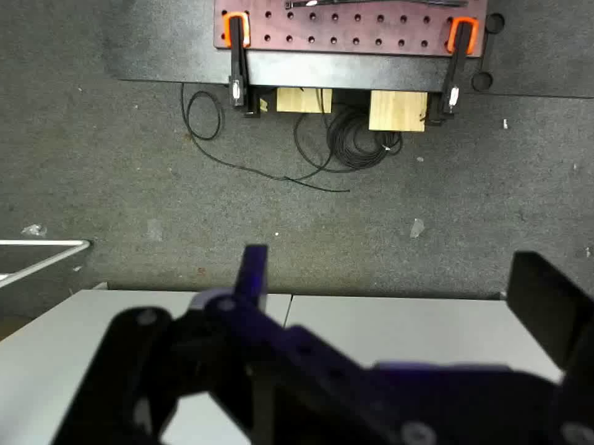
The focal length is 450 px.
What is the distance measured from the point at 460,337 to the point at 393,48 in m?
0.742

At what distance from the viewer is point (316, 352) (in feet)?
0.298

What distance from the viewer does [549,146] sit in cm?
130.0

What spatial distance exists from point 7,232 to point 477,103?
4.907 ft

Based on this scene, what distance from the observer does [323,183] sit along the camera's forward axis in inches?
53.78

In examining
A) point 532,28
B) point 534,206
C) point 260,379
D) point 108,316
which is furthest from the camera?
point 534,206

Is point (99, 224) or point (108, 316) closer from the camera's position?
point (108, 316)

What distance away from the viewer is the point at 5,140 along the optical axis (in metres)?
1.398

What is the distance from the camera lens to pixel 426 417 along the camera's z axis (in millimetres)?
74

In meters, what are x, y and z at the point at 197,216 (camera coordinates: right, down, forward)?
(-0.310, -0.020, 1.406)

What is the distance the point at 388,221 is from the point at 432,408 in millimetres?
1316

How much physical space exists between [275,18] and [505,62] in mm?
262

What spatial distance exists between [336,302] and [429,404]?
1.186 metres

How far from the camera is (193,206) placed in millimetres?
1402

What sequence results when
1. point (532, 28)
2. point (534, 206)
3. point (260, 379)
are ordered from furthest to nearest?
1. point (534, 206)
2. point (532, 28)
3. point (260, 379)

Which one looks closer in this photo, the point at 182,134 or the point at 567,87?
the point at 567,87

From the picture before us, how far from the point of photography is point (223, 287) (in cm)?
138.1

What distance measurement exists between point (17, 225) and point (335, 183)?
101.7 centimetres

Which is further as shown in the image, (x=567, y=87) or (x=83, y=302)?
(x=83, y=302)

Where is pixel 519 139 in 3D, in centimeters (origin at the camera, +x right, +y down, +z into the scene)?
(63.5, -23.8, 130.3)

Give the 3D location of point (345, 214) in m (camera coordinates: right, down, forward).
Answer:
(0.147, -0.025, 1.376)

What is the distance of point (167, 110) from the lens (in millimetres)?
1352

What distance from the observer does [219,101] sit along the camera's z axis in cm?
134.2
